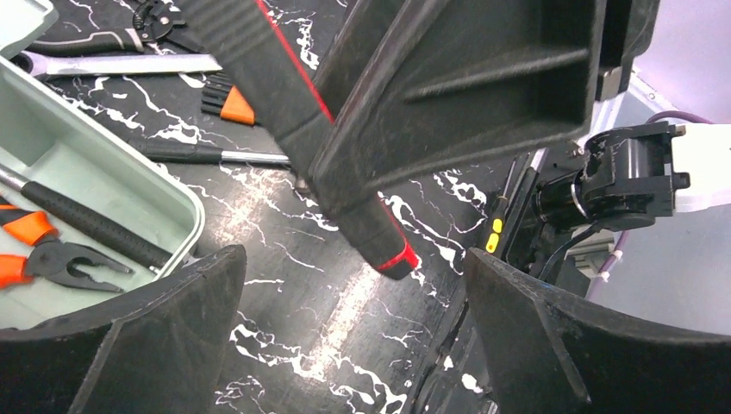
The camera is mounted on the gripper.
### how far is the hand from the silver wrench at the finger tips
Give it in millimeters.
Close to 348 millimetres.

